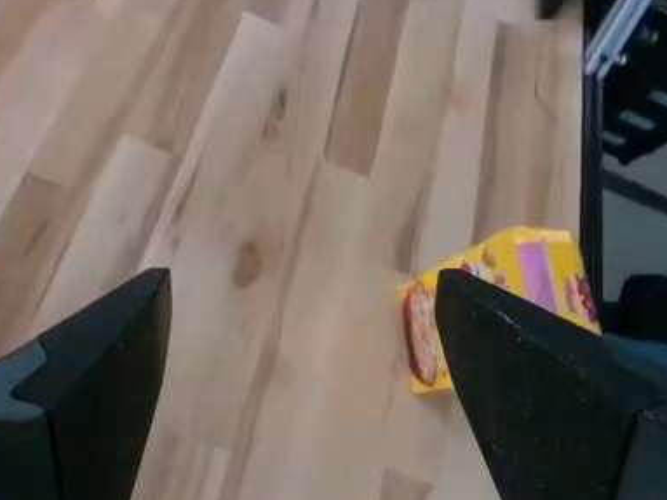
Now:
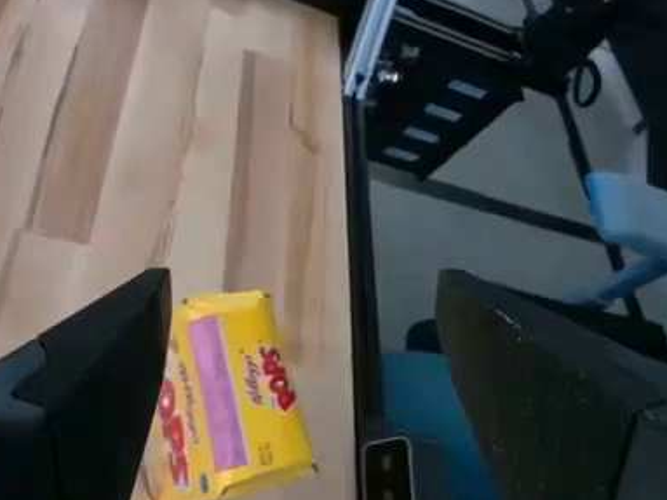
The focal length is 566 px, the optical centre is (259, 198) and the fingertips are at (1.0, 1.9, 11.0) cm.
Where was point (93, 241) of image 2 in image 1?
[372, 176]
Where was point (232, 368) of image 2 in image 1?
[555, 284]
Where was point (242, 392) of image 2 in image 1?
[562, 303]
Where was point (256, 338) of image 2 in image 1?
[572, 266]
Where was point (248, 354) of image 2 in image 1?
[566, 277]
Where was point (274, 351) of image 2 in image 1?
[585, 279]
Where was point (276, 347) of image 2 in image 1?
[585, 277]
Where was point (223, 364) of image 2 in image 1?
[547, 280]
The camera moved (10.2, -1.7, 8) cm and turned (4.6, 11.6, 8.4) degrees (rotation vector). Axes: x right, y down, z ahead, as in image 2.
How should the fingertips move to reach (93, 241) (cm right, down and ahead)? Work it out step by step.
In image 1: (372, 176)
Lens distortion: small
Without the rotation = (372, 176) rotated by (-4.6, -11.6, -8.4) degrees = (255, 214)
Disparity in x = 255 − 93 = 162 px
Pixels from centre = 255 − 259 = -4 px
Depth = (focal length × move right − pixels from centre × move ahead) ÷ disparity = (566 × 10.2 − (-4) × 8) ÷ 162 = (5773.2 − (-32)) ÷ 162 = 5805.2 ÷ 162 = 35.8 cm
Right of the camera = (x − centre x) × depth ÷ focal length = (93 − 259) × 35.8 ÷ 566 = -10.5 cm
Down from the camera = (y − centre y) × depth ÷ focal length = (241 − 198) × 35.8 ÷ 566 = 2.7 cm
From the fingertips = (right, down, depth) − fingertips = (-10.5, 2.7, 35.8) − (1.0, 1.9, 11.0) = (-11.5, 0.8, 24.8) cm
Is that point where the fingertips would close? no
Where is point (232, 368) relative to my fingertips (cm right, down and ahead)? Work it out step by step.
In image 1: (555, 284)
Lens distortion: small
Without the rotation = (555, 284) rotated by (-4.6, -11.6, -8.4) degrees = (436, 289)
Disparity in x = 436 − 232 = 204 px
Pixels from centre = 436 − 259 = 177 px
Depth = (focal length × move right − pixels from centre × move ahead) ÷ disparity = (566 × 10.2 − 177 × 8) ÷ 204 = (5773.2 − 1416) ÷ 204 = 4357.2 ÷ 204 = 21.4 cm
Right of the camera = (x − centre x) × depth ÷ focal length = (232 − 259) × 21.4 ÷ 566 = -1.0 cm
Down from the camera = (y − centre y) × depth ÷ focal length = (368 − 198) × 21.4 ÷ 566 = 6.4 cm
From the fingertips = (right, down, depth) − fingertips = (-1.0, 6.4, 21.4) − (1.0, 1.9, 11.0) = (-2.0, 4.5, 10.4) cm
Is that point where the fingertips would close? no
